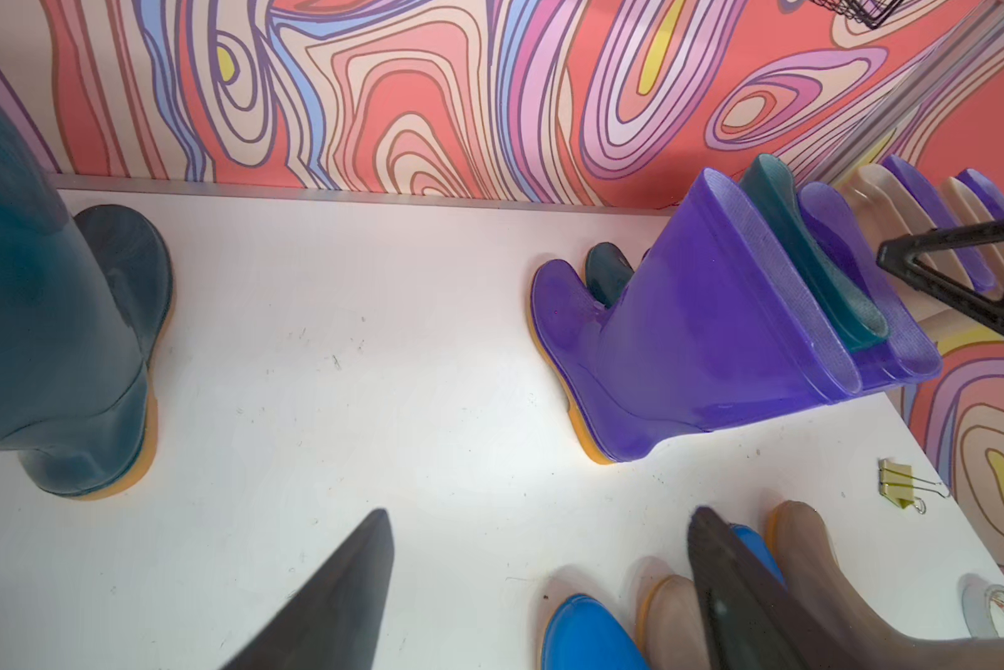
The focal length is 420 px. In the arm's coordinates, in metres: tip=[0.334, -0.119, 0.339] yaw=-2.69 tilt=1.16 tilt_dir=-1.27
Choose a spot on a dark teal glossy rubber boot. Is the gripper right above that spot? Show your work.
Dark teal glossy rubber boot: at (54, 290)
Going straight down, the gripper lands at: (402, 617)
Gap right in the image ≈ -0.213 m
Gap up in the image ≈ 0.116 m
Image right, in the arm's axes = (cos(yaw), sin(yaw)) = (cos(-2.69), sin(-2.69)) = (-0.900, -0.436)
Image up, in the arm's axes = (-sin(yaw), cos(yaw)) = (0.436, -0.900)
Move = gap right · image right + gap up · image up = -0.213 · (-0.900, -0.436) + 0.116 · (0.436, -0.900) = (0.242, -0.012) m
Goal = tip + move = (0.334, -0.119) + (0.242, -0.012) = (0.576, -0.131) m
Length of the move = √(0.242² + (-0.012)²) = 0.242 m
Lined up (within 0.02 m)? 0.242 ≥ 0.02, so no
